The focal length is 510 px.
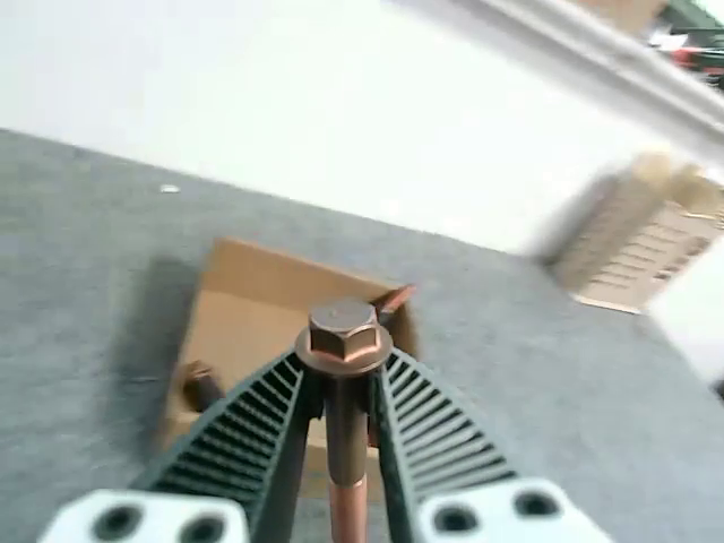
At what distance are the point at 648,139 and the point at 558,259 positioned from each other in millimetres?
180

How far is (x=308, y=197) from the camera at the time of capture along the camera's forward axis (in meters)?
0.529

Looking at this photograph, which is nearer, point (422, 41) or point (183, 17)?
point (183, 17)

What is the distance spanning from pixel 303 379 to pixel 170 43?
14.79 inches

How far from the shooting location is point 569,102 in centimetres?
52.7

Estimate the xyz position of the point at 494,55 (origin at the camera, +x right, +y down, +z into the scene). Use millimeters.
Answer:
(123, -198, 472)

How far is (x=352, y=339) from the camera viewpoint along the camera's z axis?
112 millimetres

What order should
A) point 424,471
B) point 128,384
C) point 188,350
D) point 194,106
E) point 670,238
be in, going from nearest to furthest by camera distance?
point 424,471, point 128,384, point 188,350, point 194,106, point 670,238

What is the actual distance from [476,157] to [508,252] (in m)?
0.165

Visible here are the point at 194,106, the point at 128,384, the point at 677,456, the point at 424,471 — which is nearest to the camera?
the point at 424,471

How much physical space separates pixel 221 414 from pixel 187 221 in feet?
1.210

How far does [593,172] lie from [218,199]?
42.6 cm

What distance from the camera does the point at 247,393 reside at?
10.7cm

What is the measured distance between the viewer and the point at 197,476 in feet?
0.283

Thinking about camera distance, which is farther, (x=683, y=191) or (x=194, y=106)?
(x=683, y=191)

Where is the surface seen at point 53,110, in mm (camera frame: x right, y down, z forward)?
(-246, -129, 410)

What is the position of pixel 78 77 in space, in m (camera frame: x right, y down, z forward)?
(-0.221, -0.151, 0.400)

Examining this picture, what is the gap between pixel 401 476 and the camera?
3.34 inches

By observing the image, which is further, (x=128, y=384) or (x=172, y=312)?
(x=172, y=312)

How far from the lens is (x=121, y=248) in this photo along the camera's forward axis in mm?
384

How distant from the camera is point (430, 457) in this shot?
8.8 centimetres

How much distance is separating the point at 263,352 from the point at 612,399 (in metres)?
0.363

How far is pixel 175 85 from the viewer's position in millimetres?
422
